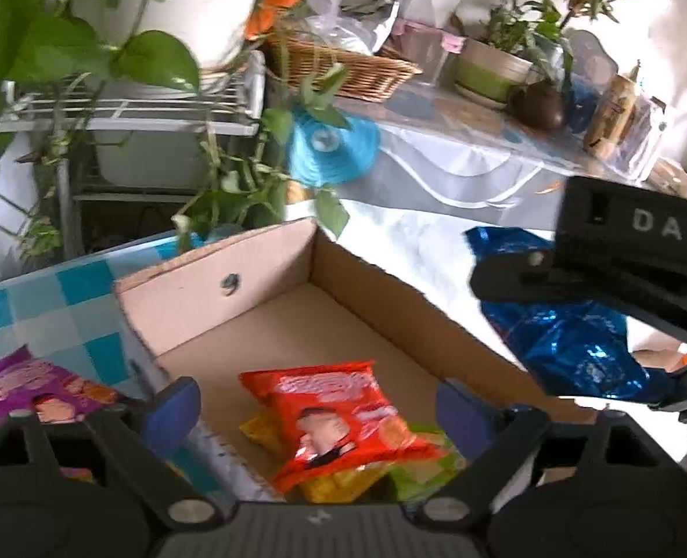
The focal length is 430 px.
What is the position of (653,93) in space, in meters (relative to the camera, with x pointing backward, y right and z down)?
(-0.820, 0.801, -0.472)

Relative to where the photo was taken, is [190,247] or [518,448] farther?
[190,247]

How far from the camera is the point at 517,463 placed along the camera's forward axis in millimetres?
73

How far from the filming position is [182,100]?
343mm

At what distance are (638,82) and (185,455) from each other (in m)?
1.114

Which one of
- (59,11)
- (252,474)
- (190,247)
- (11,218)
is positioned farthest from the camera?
(11,218)

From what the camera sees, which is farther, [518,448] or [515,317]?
[515,317]

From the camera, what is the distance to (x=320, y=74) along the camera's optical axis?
0.448 meters

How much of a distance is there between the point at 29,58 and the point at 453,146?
0.432 m

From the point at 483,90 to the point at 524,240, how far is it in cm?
63.9

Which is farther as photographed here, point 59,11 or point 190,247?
point 190,247

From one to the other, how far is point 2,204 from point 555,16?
0.842 metres

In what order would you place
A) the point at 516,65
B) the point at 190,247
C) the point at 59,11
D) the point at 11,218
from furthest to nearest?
the point at 516,65 → the point at 11,218 → the point at 190,247 → the point at 59,11

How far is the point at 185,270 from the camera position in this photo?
28.4 cm

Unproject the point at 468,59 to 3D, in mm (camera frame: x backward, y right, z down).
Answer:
(-671, 224, -385)

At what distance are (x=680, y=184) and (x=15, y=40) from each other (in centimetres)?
105.6

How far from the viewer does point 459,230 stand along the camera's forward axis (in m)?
0.566

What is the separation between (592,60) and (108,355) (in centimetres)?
100.1

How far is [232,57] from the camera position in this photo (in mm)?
360

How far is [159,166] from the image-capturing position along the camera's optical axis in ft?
1.882

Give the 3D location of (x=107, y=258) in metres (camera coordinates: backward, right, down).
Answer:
(-0.401, -0.244, -0.021)

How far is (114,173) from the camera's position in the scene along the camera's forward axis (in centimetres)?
56.5

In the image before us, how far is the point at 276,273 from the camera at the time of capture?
36.9cm
